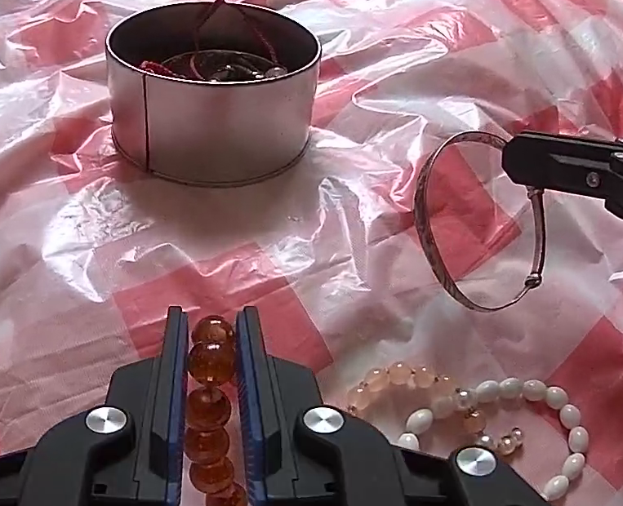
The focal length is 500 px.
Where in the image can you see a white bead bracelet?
(556, 415)

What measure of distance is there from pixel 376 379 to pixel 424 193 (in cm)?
8.3

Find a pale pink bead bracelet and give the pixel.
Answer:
(408, 378)

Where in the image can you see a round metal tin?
[213, 105]

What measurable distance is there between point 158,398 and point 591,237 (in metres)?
0.22

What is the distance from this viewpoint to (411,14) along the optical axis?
12.67 inches

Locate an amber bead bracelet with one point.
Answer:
[211,428]

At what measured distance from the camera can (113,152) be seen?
21.4 centimetres

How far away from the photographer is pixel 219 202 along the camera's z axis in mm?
202

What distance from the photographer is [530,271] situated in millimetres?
207

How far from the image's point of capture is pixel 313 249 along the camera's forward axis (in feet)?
0.62

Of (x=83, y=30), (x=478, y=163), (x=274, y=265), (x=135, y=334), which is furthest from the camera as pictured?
(x=83, y=30)

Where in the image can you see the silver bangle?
[424,222]

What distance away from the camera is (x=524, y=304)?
19.8cm

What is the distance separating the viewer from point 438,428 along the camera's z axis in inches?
6.50

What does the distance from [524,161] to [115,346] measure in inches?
6.34

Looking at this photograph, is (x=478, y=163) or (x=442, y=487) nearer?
(x=442, y=487)

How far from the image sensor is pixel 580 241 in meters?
0.22

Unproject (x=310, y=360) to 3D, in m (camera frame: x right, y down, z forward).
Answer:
(0.001, 0.036, 0.169)

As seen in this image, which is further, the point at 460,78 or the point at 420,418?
the point at 460,78

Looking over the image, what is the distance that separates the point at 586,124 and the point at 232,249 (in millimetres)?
244

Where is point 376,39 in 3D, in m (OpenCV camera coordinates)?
(0.044, -0.129, 0.290)
